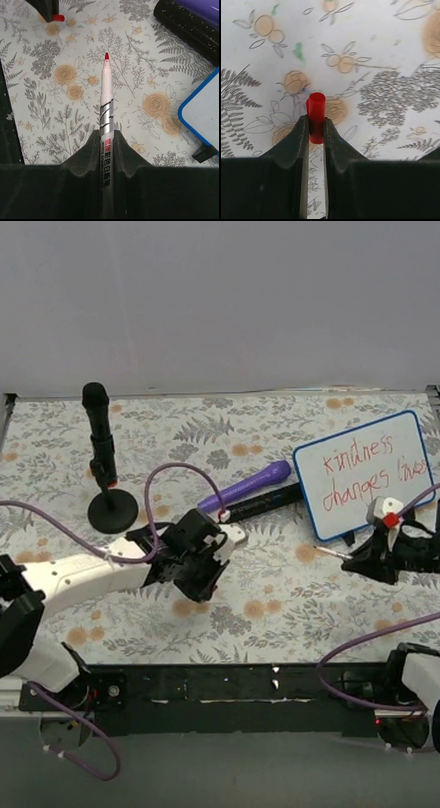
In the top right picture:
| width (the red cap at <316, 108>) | 11 mm. |
